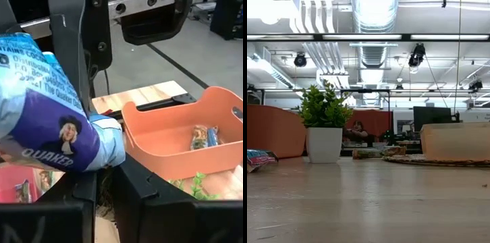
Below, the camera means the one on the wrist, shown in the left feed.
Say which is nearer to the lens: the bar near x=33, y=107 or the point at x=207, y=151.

The bar near x=33, y=107 is closer to the camera.

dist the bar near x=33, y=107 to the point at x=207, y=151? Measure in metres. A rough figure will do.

Somewhere around 0.42 m.

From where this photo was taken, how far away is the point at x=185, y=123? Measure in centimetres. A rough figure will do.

I'd say 63 cm.

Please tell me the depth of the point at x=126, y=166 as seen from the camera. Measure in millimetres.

I'd estimate 82 mm.

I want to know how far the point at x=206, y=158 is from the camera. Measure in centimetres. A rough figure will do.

It's roughly 46 cm from the lens.

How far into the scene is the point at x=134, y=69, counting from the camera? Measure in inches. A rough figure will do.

It's roughly 104 in from the lens.

